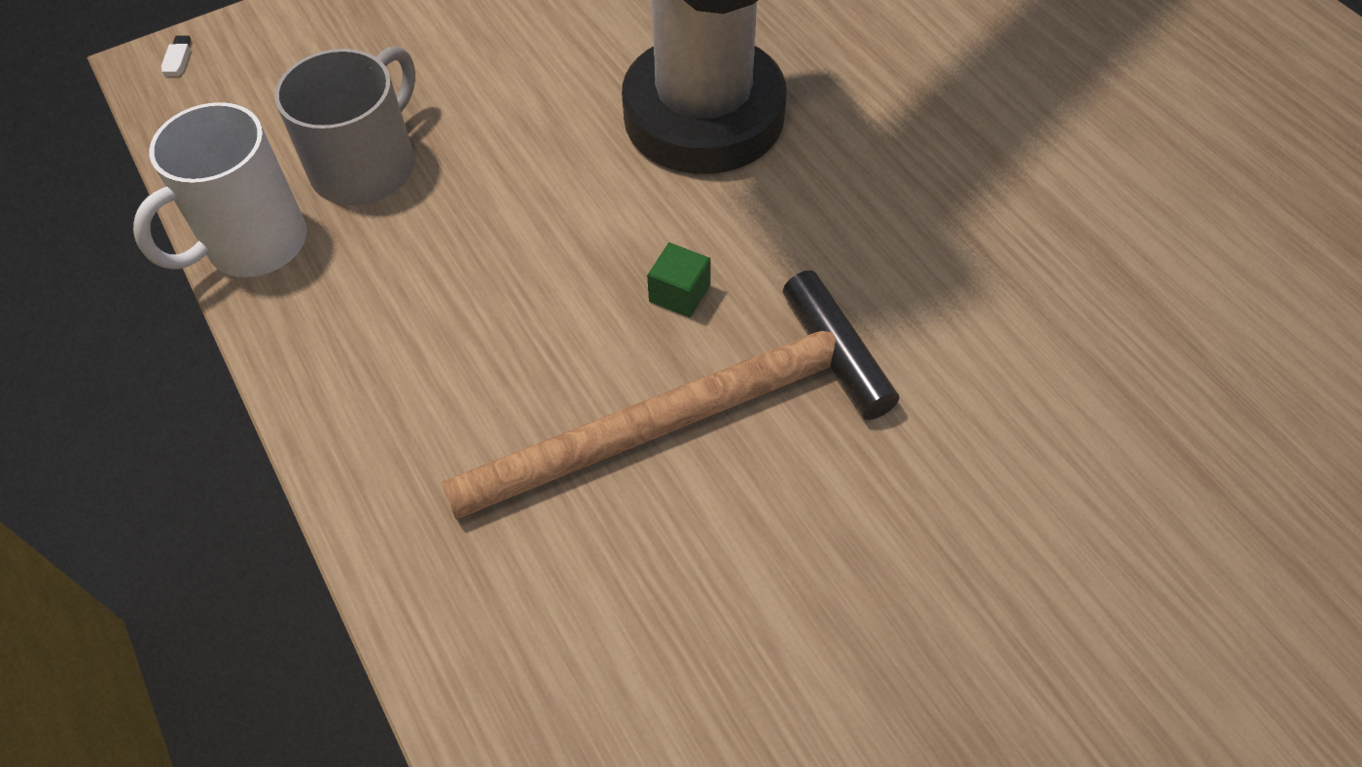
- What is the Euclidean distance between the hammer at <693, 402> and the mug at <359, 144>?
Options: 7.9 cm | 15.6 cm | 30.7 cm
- 30.7 cm
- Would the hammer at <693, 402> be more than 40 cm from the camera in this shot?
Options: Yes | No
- Yes
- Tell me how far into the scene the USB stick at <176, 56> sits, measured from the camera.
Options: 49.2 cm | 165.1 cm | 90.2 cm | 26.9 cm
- 90.2 cm
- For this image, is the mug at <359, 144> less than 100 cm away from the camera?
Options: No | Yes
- Yes
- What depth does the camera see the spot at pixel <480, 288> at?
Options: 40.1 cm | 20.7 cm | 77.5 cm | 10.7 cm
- 77.5 cm
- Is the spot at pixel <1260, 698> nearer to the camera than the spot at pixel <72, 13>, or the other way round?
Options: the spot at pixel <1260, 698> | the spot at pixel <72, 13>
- the spot at pixel <1260, 698>
